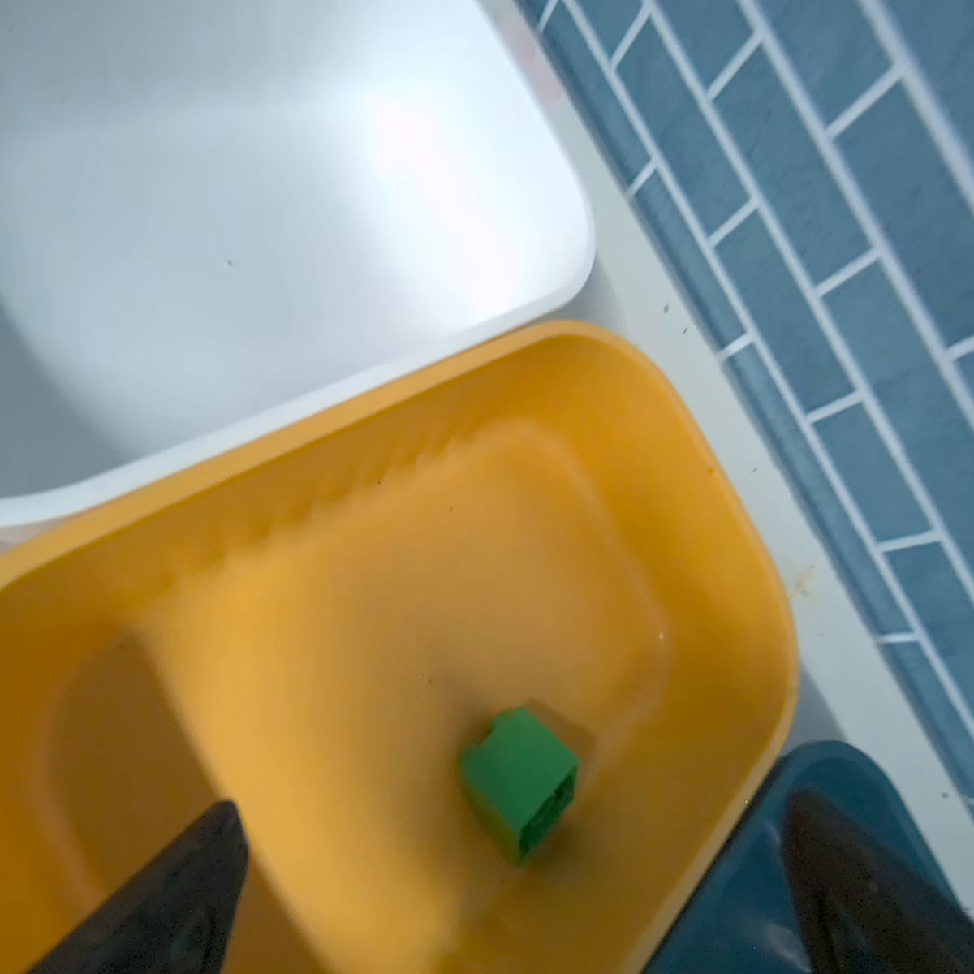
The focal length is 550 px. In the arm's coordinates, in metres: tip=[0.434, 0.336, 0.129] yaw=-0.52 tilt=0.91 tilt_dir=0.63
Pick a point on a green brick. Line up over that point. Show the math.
Green brick: at (521, 780)
Spot straight below the gripper: (352, 769)
Gap right in the image: about 0.050 m
Gap up in the image: about -0.003 m
Image right, in the arm's axes = (cos(yaw), sin(yaw)) = (cos(-0.52), sin(-0.52)) = (0.868, -0.497)
Image up, in the arm's axes = (-sin(yaw), cos(yaw)) = (0.497, 0.868)
Move = gap right * image right + gap up * image up = 0.050 * (0.868, -0.497) + (-0.003) * (0.497, 0.868) = (0.042, -0.027) m
Goal = tip + move = (0.434, 0.336) + (0.042, -0.027) = (0.476, 0.309) m
Distance to move = sqrt(0.042^2 + (-0.027)^2) = 0.050 m
Lined up before moving (within 0.02 m)? 0.050 >= 0.02, so no
